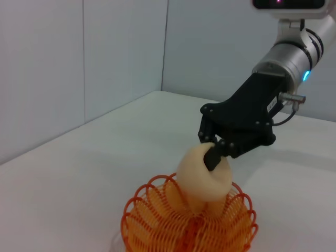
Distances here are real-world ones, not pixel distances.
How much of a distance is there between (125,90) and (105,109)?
91 mm

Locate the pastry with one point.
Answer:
(202, 176)

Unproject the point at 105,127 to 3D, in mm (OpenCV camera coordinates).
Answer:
(-128, 0, 690)

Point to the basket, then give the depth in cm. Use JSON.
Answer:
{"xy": [158, 221], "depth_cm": 37.7}

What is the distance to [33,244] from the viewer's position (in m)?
0.364

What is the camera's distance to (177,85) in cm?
100.6

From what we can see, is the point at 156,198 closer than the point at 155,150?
Yes

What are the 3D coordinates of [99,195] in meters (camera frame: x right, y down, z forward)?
(-0.094, 0.097, 0.461)

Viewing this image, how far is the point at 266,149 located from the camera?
2.161 ft

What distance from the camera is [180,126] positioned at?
733 millimetres

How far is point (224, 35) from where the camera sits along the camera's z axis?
0.906 meters

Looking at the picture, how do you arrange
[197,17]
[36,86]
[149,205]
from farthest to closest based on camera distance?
[197,17], [36,86], [149,205]

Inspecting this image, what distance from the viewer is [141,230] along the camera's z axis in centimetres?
35.9

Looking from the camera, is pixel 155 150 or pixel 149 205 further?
pixel 155 150

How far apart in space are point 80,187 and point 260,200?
0.270 metres

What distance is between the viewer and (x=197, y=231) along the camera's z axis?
0.371 m

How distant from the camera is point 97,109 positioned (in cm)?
71.6

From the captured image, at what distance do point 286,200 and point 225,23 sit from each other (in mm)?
569

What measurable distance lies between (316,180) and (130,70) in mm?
492
